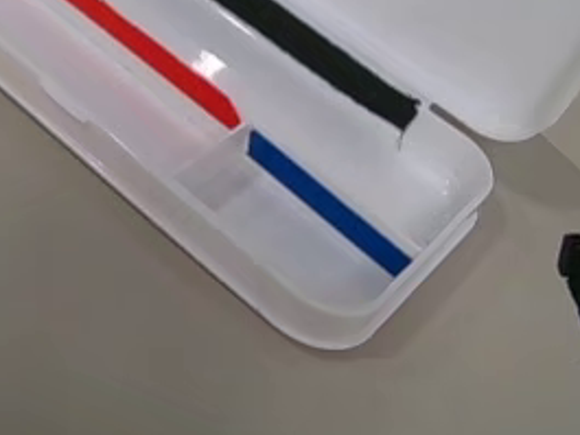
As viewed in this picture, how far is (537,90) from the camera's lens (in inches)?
9.58

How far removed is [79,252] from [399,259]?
0.287 ft

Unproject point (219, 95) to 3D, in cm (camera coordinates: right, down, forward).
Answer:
(-2.1, -3.8, 26.2)

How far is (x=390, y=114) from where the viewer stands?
0.887 ft

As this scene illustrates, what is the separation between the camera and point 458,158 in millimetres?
269

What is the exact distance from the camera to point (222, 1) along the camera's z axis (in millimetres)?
284

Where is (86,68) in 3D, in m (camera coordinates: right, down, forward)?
(-0.063, -0.046, 0.262)

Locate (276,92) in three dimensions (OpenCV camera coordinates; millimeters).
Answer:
(-4, -39, 272)

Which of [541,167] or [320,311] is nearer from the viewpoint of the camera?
[320,311]

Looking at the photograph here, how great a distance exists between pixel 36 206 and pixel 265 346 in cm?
7.4

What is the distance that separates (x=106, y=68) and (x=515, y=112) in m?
0.122

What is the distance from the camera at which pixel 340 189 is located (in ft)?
0.834

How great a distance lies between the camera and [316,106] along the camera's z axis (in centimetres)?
27.4

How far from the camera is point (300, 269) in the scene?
0.790 ft

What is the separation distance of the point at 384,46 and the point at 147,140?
7.6 centimetres

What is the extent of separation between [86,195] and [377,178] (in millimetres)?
87

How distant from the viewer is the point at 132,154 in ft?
0.790

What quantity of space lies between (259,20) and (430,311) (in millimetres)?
108

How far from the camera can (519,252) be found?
0.278 m
